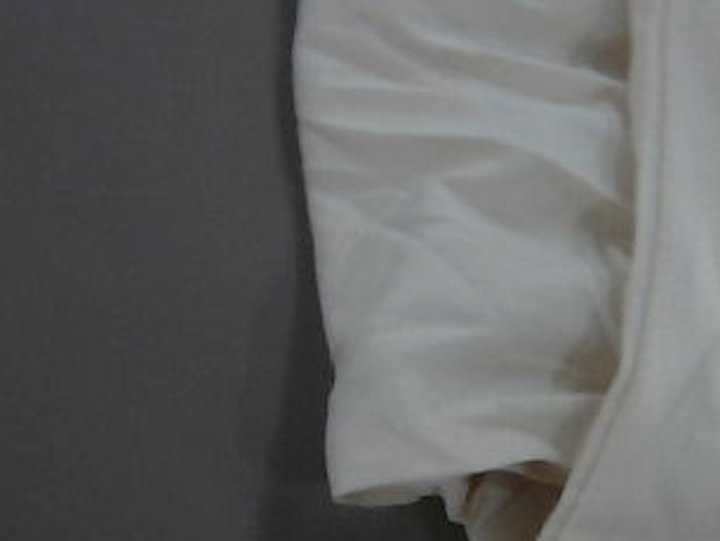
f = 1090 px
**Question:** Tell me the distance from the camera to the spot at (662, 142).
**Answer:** 23.3 cm

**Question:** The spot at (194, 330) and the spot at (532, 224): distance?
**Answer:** 7.3 cm

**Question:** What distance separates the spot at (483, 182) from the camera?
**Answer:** 22.8 cm

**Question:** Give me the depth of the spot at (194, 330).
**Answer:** 22.0 cm

